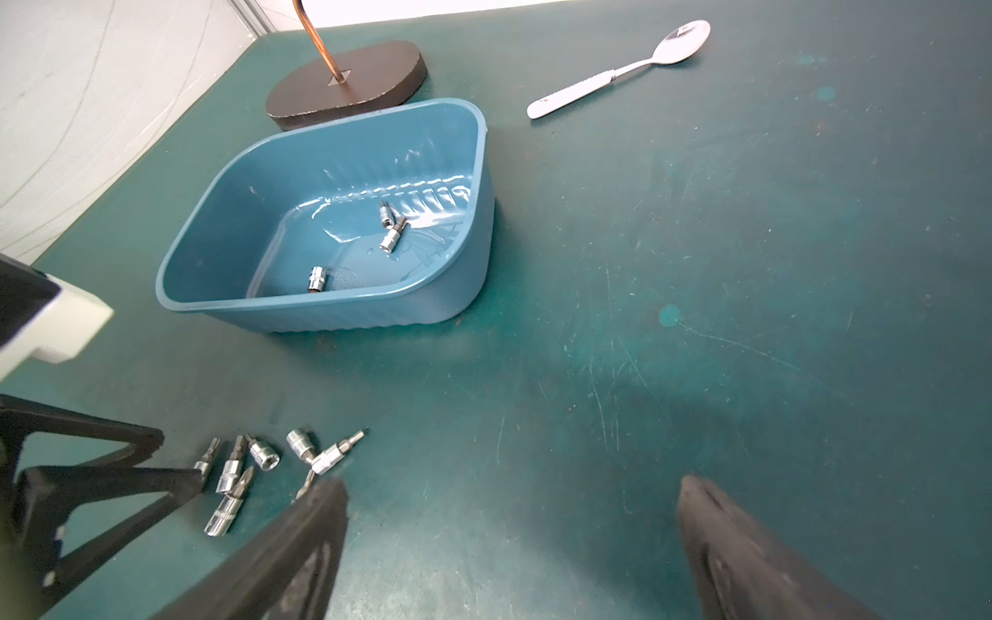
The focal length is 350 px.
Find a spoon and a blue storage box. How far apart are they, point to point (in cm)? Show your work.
Spoon: at (687, 40), depth ~ 34.0 cm
Blue storage box: at (284, 216), depth ~ 34.8 cm
Gap across the image ~ 43.0 cm
Depth gap = 34.8 - 34.0 = 0.8 cm
Distance = sqrt(gap across the image**2 + depth gap**2) = sqrt(43.0**2 + 0.8**2) = 43.0 cm
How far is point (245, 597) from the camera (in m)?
0.06
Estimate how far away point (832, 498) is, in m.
0.17
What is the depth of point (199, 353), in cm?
30.3
